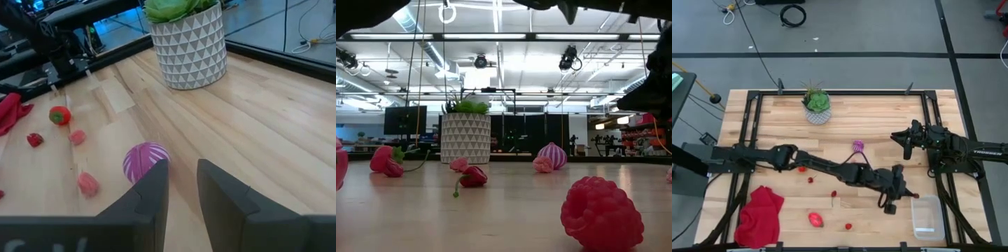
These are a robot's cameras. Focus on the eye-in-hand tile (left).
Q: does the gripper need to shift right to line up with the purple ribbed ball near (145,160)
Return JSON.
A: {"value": false}
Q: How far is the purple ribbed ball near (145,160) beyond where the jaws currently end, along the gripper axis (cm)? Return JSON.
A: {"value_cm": 12.8}
